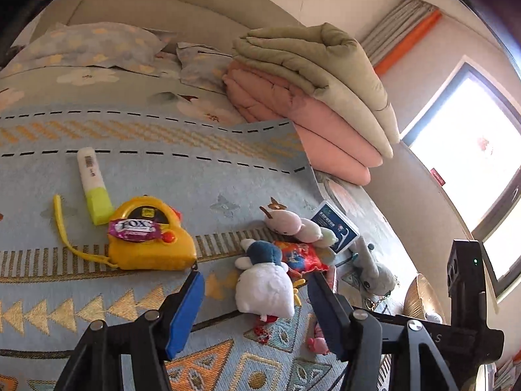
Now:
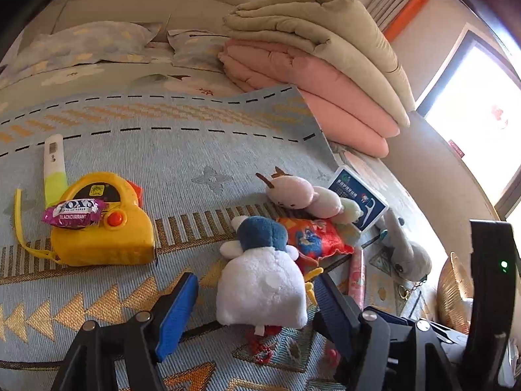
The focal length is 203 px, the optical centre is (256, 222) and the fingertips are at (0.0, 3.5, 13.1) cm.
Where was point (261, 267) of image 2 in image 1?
[266, 275]
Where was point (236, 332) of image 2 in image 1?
[246, 319]
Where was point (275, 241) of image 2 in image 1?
[275, 259]
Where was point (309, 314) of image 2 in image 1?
[295, 311]
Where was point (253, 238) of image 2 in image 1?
[260, 256]
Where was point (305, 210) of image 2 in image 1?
[293, 236]
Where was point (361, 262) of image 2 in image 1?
[334, 278]
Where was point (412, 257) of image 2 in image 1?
[377, 276]
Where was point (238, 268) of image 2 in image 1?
[251, 275]
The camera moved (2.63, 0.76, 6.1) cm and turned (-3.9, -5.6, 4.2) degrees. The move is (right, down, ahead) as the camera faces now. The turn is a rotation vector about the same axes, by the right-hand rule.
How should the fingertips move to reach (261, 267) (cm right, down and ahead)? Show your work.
In image 1: (266, 275)
Lens distortion: small
Without the rotation = (266, 275) rotated by (3.9, 5.6, -4.2) degrees = (289, 259)
Disparity in x = 289 - 261 = 28 px
Pixels from centre = 289 - 256 = 33 px
Depth = (focal length × move right - pixels from centre × move ahead) / disparity = (203 × 2.63 - 33 × 6.1) / 28 = (533.89 - 201.3) / 28 = 332.59 / 28 = 11.9 cm
Right of the camera = (x - centre x) × depth / focal length = (261 - 256) × 11.9 / 203 = 0.3 cm
Down from the camera = (y - centre y) × depth / focal length = (267 - 222) × 11.9 / 203 = 2.6 cm
Offset = (right, down, depth) - fingertips = (0.3, 2.6, 11.9) - (0.0, 3.5, 13.1) = (0.3, -0.9, -1.2) cm
Would the fingertips close on that exact spot? maybe
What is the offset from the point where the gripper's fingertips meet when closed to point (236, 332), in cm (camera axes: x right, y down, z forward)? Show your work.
In image 1: (246, 319)
Lens distortion: significant, but it mostly cancels in the depth
Without the rotation = (246, 319) rotated by (3.9, 5.6, -4.2) degrees = (272, 302)
Disparity in x = 272 - 236 = 36 px
Pixels from centre = 272 - 256 = 16 px
Depth = (focal length × move right - pixels from centre × move ahead) / disparity = (203 × 2.63 - 16 × 6.1) / 36 = (533.89 - 97.6) / 36 = 436.29 / 36 = 12.1 cm
Right of the camera ≈ -1.3 cm
Down from the camera ≈ 7.3 cm
Offset = (right, down, depth) - fingertips = (-1.3, 7.3, 12.1) - (0.0, 3.5, 13.1) = (-1.3, 3.8, -1.0) cm
Would the fingertips close on that exact spot? no
